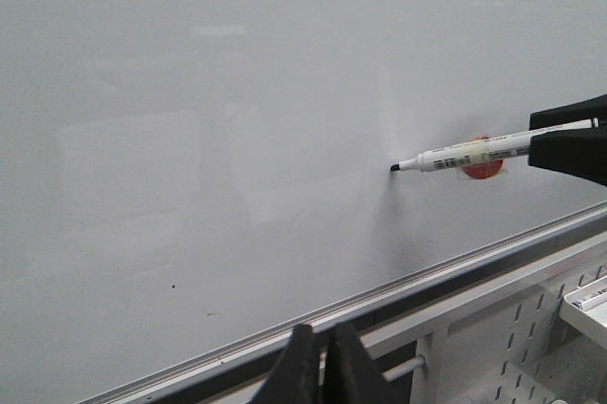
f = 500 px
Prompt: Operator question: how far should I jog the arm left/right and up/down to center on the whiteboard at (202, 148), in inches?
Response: 2.5in to the left, 0.5in up

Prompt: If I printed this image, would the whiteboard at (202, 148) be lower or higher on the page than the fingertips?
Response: higher

